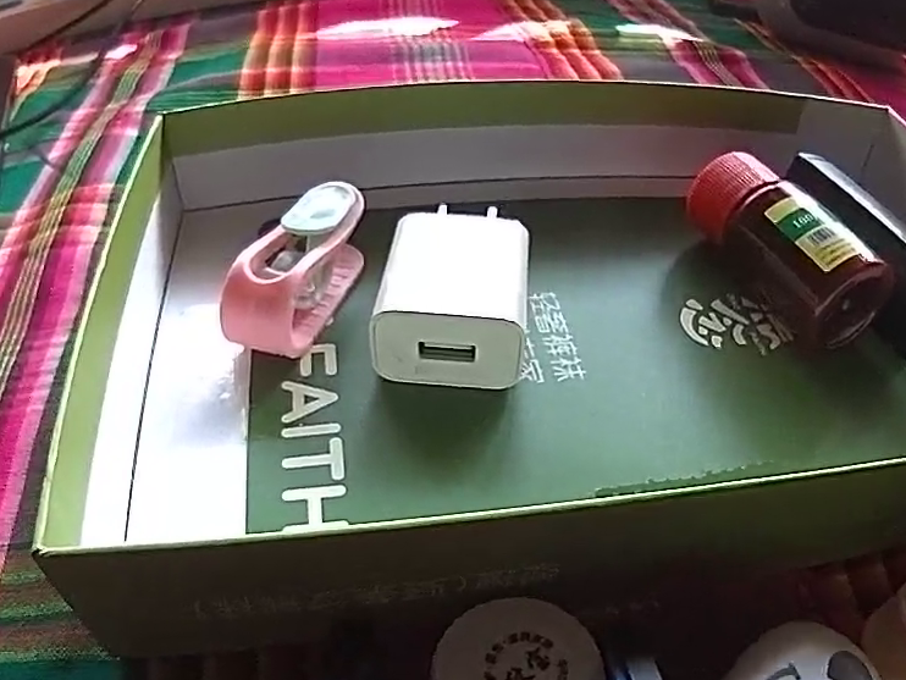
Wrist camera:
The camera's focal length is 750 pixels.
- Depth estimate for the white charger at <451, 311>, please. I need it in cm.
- Looks like 15.2 centimeters.
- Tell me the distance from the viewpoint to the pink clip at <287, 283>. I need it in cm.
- Maybe 15.5 centimeters.
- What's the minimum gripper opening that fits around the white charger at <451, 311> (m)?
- 0.031 meters wide.
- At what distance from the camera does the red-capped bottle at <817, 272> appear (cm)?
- That's 16.3 centimeters.
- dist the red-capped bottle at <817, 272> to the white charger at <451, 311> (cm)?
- About 8.8 centimeters apart.
